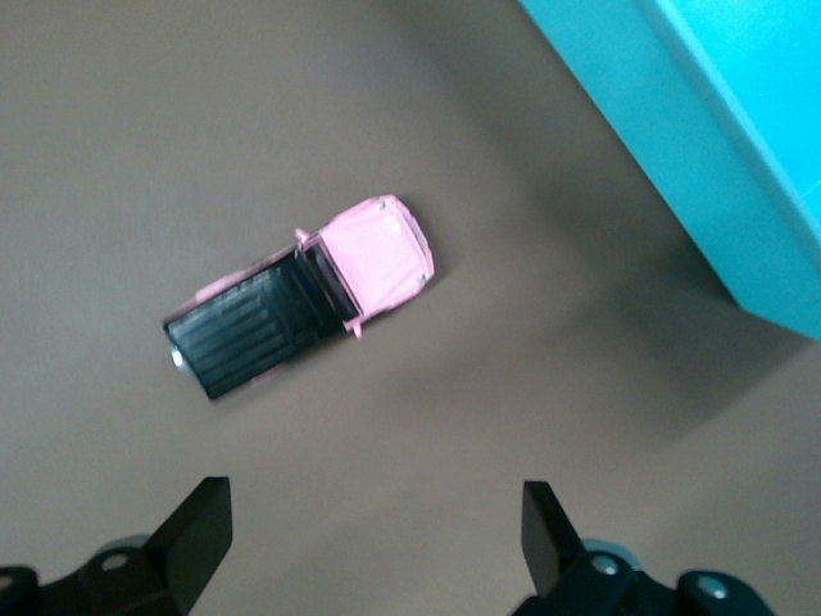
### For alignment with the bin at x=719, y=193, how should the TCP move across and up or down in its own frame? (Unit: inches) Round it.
right: 5 in, then up: 4 in

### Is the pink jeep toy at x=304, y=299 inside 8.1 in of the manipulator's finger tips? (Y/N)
Y

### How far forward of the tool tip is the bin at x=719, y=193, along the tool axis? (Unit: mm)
40 mm

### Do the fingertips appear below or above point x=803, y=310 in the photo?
below

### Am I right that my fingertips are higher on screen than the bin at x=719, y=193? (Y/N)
N

